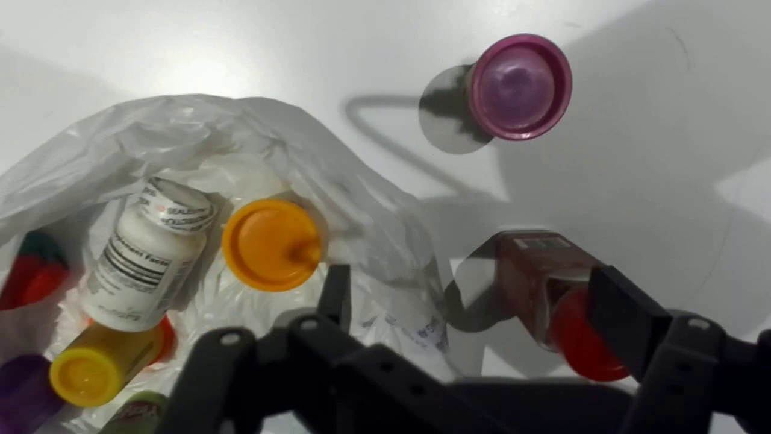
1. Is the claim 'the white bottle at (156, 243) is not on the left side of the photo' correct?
No.
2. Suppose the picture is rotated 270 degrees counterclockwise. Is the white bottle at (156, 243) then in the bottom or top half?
Top.
